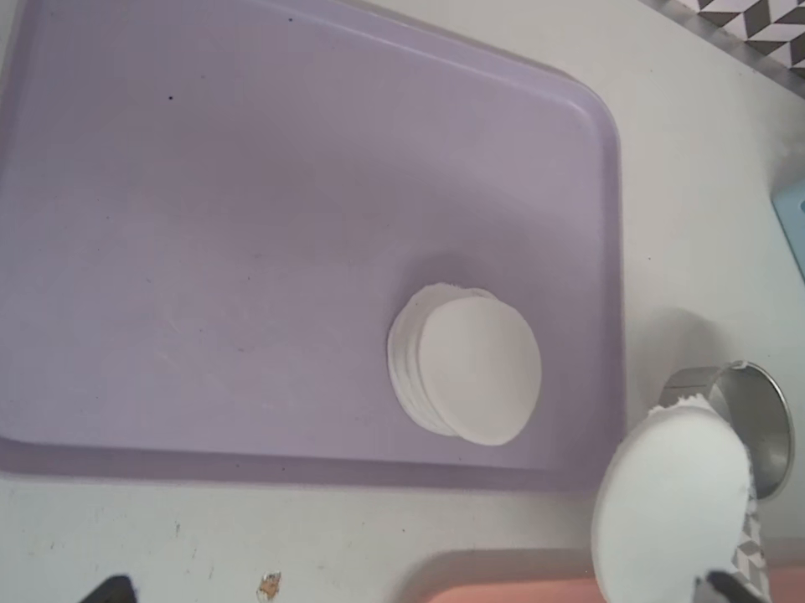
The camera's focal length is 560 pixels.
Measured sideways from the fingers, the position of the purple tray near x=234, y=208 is 7.0 centimeters to the left.
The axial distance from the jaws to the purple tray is 19.8 centimeters.
